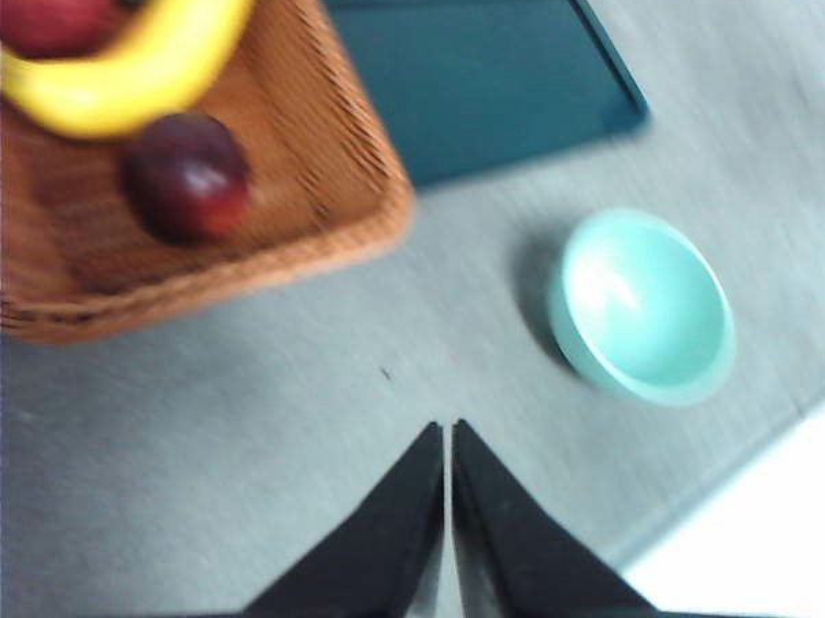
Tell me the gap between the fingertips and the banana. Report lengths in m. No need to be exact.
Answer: 0.28 m.
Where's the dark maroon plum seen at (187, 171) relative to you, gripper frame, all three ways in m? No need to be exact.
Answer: Left: 0.12 m / up: 0.02 m / forward: 0.18 m.
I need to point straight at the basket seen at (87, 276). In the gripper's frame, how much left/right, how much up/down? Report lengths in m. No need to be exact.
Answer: Left: 0.18 m / down: 0.03 m.
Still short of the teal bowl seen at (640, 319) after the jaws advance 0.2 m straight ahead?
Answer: Yes.
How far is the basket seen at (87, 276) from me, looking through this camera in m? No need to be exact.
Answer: 0.30 m.
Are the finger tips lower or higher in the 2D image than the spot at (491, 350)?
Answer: Lower.
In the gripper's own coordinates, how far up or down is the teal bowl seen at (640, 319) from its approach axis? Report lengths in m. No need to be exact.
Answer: Down: 0.10 m.
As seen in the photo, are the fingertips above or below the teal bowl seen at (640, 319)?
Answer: Below.
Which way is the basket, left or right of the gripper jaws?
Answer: Left.
